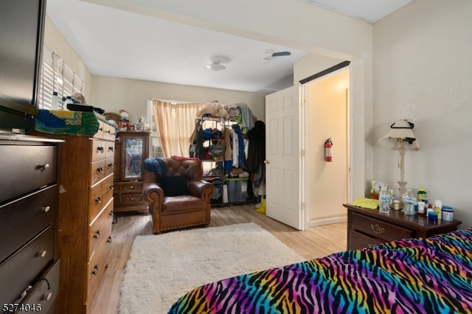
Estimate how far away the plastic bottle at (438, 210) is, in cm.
158.7
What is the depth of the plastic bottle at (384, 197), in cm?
175.1
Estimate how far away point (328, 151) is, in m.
3.262
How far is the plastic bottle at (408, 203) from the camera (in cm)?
168.0
